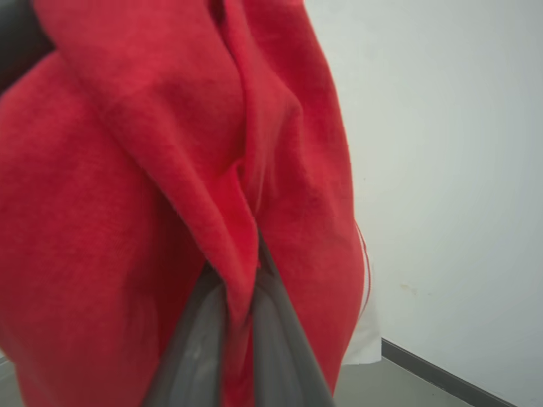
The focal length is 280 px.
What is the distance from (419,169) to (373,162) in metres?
0.08

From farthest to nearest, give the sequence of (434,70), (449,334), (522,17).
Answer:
(449,334)
(434,70)
(522,17)

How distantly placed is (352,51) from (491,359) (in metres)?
0.61

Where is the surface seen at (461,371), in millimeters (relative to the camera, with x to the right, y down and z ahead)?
(377, 332, 535)

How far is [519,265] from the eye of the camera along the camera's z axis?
437mm

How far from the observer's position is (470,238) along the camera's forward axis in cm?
47.5

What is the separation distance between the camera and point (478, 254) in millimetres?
472

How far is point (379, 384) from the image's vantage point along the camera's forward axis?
602 millimetres

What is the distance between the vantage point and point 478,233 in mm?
466

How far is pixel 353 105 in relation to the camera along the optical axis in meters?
0.56

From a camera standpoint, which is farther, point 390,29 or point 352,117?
point 352,117

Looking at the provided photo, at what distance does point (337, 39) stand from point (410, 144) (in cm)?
23.6

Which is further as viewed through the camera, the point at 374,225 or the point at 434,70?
the point at 374,225

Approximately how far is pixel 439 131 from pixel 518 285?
276 millimetres

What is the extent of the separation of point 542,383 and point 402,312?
24.0 centimetres

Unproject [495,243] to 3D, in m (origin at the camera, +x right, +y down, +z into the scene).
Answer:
(0.355, 0.064, 0.452)

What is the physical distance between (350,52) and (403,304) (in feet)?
1.66

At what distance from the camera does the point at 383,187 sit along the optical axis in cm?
55.6

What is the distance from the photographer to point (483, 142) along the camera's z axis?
1.425 ft

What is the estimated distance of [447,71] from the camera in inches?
17.35

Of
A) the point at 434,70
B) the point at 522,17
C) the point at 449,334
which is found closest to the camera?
the point at 522,17

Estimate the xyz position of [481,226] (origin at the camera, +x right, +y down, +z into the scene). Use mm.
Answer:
(337, 38, 461)
